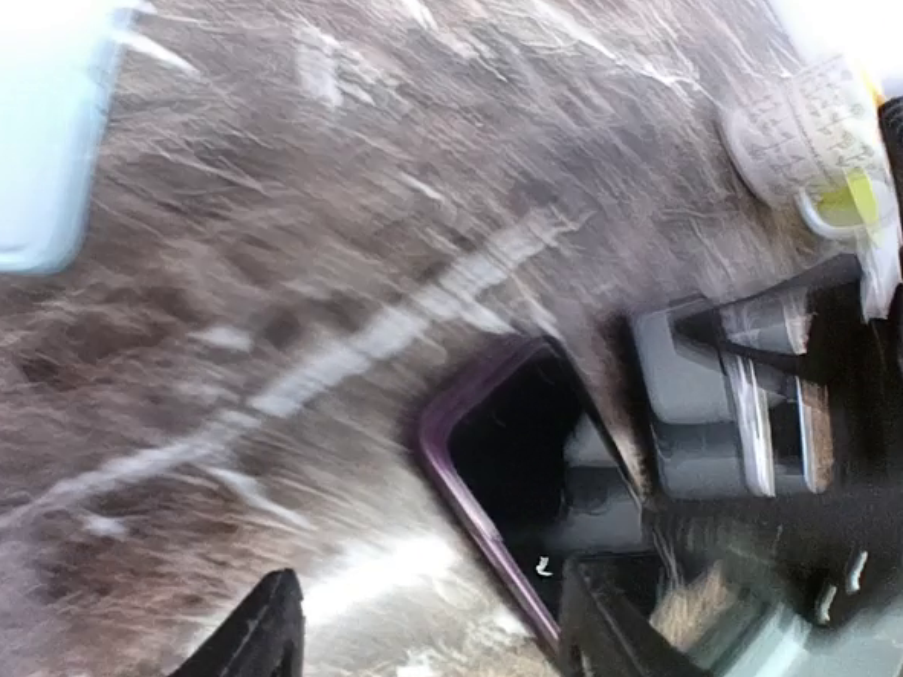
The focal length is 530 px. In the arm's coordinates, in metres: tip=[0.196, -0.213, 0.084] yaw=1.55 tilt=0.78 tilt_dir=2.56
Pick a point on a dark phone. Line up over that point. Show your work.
Dark phone: pixel (518, 453)
Where the gripper would land: (321, 530)
Gap right in the picture: about 0.075 m
Gap up in the picture: about 0.024 m
Picture right, in the arm's axes = (cos(yaw), sin(yaw)) = (cos(1.55), sin(1.55)) = (0.021, 1.000)
Picture up, in the arm's axes = (-sin(yaw), cos(yaw)) = (-1.000, 0.021)
Move = gap right * picture right + gap up * picture up = 0.075 * (0.021, 1.000) + 0.024 * (-1.000, 0.021) = (-0.022, 0.076) m
New position = tip + move = (0.196, -0.213) + (-0.022, 0.076) = (0.174, -0.137) m
Length of the move = sqrt((-0.022)^2 + 0.076^2) = 0.079 m
Already lined up (within 0.02 m)? 0.079 >= 0.02, so no
